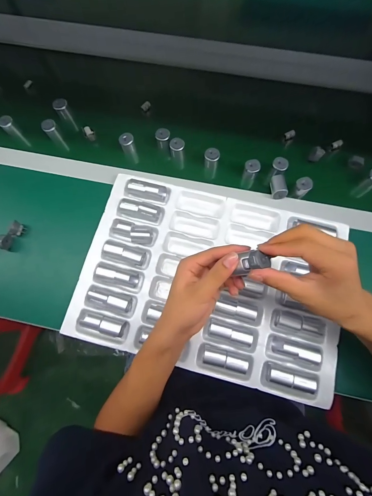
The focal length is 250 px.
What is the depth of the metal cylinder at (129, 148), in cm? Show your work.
Edges: (125, 132), (134, 163)
Actual span ≈ 7.2 cm
Span in the image = √((134 - 125)² + (163 - 132)²) = 32 px
Distance = focal length · actual span / span in the image = 250 · 7.2 / 32 = 56.2 cm
